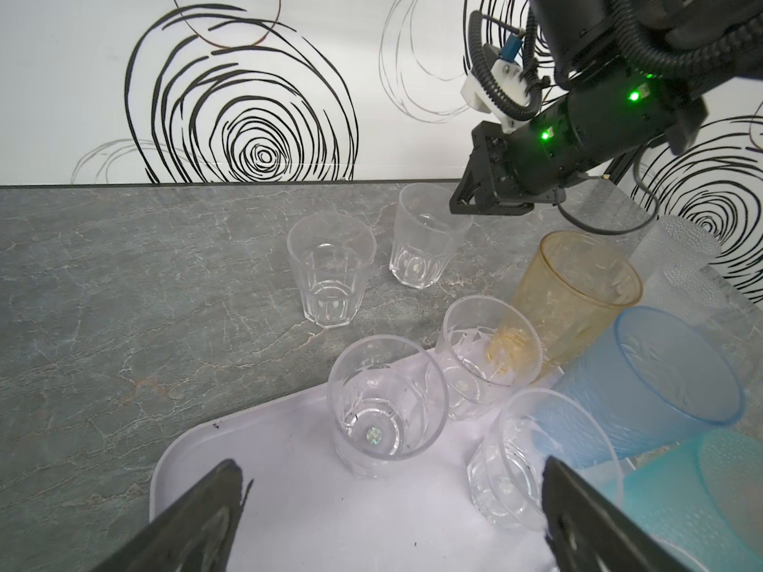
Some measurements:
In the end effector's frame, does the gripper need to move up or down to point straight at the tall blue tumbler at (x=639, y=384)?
In gripper coordinates, pointing straight at the tall blue tumbler at (x=639, y=384) requires the gripper to move down.
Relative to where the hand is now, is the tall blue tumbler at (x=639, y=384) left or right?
I'd say right.
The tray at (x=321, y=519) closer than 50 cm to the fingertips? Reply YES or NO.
YES
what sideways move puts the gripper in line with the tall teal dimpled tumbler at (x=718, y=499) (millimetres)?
Best guess: 189 mm to the right.
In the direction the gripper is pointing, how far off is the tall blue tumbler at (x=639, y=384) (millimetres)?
91 mm along the approach axis.
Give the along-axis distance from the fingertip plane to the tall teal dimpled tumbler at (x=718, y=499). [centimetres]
The tall teal dimpled tumbler at (x=718, y=499) is 5.1 cm ahead.
